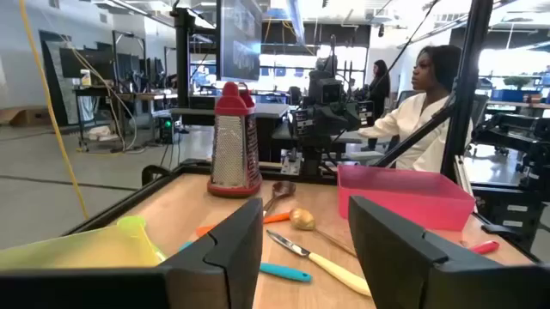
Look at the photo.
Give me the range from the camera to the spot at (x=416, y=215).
0.521 meters or so.
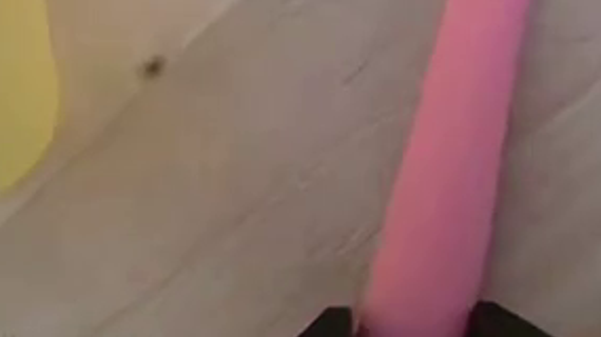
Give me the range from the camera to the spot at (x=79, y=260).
0.125 meters or so.
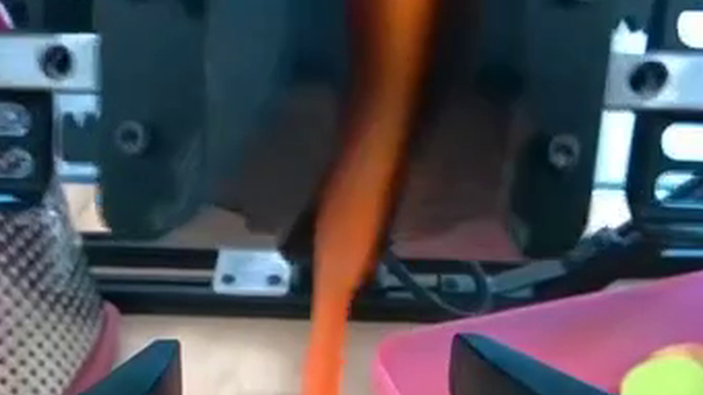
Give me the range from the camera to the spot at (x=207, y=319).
0.427 meters or so.
